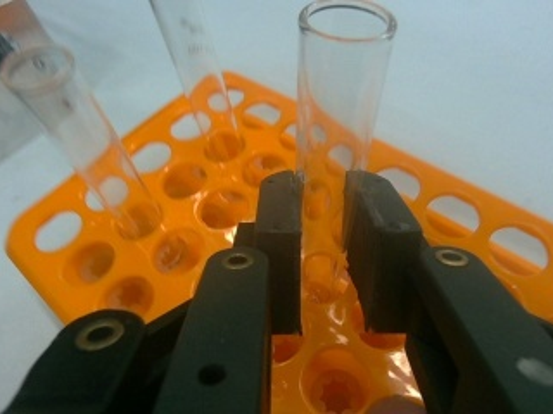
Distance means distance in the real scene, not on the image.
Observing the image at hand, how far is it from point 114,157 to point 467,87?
214 mm

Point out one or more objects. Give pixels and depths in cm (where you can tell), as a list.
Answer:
- orange rack [484, 226]: 12.1 cm
- clear glass test tube [341, 104]

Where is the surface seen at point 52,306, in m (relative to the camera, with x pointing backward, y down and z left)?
(-0.129, 0.033, 0.075)

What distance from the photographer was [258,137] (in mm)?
158

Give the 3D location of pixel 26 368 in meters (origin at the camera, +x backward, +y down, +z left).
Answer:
(-0.166, 0.070, 0.107)

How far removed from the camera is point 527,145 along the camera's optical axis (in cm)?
19.7

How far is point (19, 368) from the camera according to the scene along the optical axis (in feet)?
0.546

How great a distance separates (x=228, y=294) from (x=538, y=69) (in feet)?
0.860

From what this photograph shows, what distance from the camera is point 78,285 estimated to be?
130 mm

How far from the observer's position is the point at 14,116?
237mm

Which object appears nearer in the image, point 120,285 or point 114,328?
point 114,328

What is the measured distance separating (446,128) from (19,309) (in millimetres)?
240

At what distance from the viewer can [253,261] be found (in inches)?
2.83

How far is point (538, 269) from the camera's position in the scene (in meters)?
0.112

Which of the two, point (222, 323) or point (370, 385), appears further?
point (370, 385)

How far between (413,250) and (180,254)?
0.284 feet

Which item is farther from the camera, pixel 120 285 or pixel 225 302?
pixel 120 285

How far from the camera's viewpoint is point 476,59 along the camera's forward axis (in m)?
0.242
